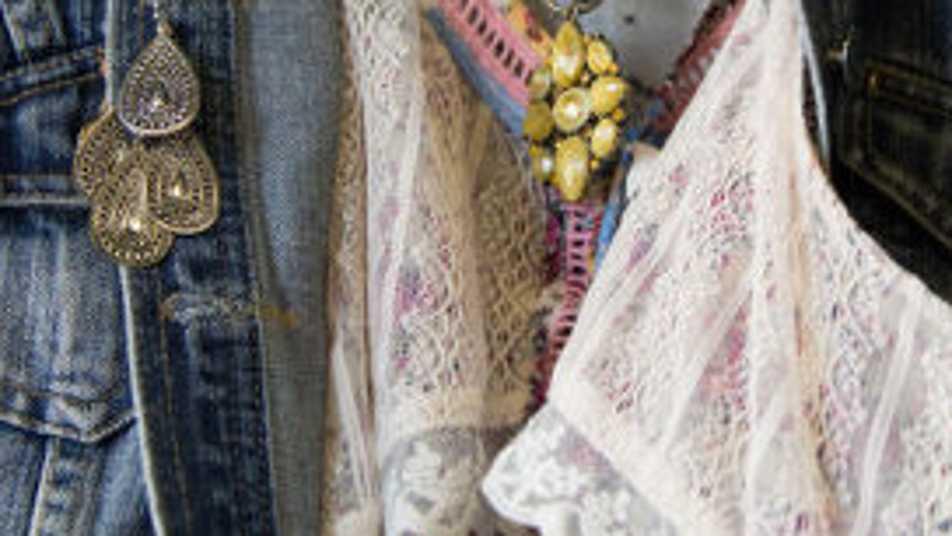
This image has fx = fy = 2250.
From the camera, how far is the point at (638, 303), in meters?
Answer: 0.549 m.
How far off is the teardrop earring at (148, 159) from whoever took this picture, in meters?
Answer: 0.576 m.
Estimate, in the real 3D scene, the distance from the teardrop earring at (148, 159) to the point at (614, 422). I need it in meters.
Answer: 0.144 m.
